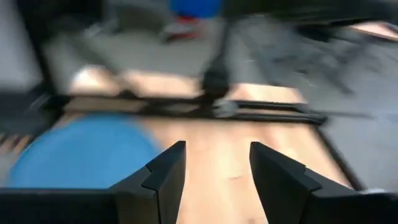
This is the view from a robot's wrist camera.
### Quick one: fingertip distance to the light blue plate seen at column 74, row 162 in cm? Just the number.
38.4

